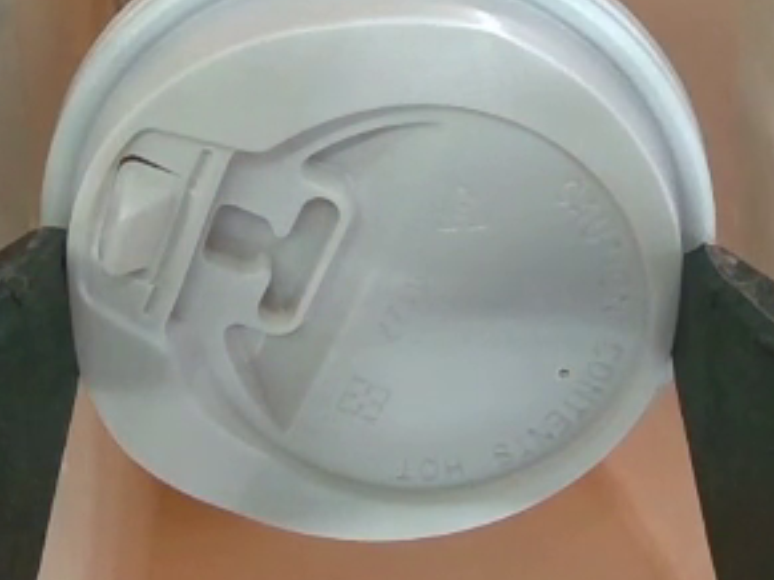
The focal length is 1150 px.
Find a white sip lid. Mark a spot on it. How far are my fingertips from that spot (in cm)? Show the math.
Where the fingertips would meet: at (377, 260), depth: about 14.9 cm
White sip lid: at (379, 267), depth: about 14.1 cm
Ahead = object depth - fingertip depth = 14.1 - 14.9 = -0.8 cm
Right of the fingertips: about 0.0 cm
Down from the fingertips: about 0.0 cm
Total distance = sqrt(ahead^2 + right^2 + down^2) = sqrt((-0.8)^2 + 0.0^2 + 0.0^2) = 0.8 cm
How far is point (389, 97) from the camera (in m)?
0.132
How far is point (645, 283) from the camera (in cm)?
14.2
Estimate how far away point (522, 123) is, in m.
0.134
